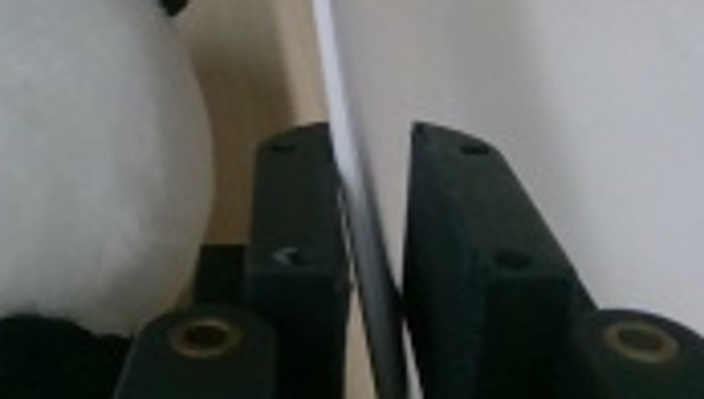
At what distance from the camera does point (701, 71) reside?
23.5 centimetres

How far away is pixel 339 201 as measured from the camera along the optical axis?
92mm

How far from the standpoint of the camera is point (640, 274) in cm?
22.9

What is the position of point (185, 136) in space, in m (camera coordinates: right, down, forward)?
(-0.035, -0.013, 0.183)

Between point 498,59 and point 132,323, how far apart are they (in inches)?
4.76

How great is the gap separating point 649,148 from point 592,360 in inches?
6.88

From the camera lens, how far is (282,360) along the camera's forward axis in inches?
3.07

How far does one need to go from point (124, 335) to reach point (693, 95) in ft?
0.512

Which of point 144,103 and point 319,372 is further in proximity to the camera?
point 144,103

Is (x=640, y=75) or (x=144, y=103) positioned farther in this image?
(x=640, y=75)

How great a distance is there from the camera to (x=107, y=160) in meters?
0.164

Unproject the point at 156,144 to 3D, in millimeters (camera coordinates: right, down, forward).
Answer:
(-39, -11, 173)

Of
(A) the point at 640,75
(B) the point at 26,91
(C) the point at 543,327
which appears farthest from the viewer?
(A) the point at 640,75

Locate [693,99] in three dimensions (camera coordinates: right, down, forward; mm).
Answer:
(88, -26, 234)

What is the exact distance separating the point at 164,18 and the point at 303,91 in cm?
6.4

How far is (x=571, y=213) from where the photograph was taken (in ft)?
0.762

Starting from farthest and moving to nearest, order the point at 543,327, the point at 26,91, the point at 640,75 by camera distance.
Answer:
the point at 640,75, the point at 26,91, the point at 543,327

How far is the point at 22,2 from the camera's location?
0.167 metres

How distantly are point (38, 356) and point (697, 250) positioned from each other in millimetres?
161

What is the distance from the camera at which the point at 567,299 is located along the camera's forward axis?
0.248 feet

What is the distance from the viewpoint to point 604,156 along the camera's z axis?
0.234 m

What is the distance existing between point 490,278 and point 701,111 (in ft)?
0.590
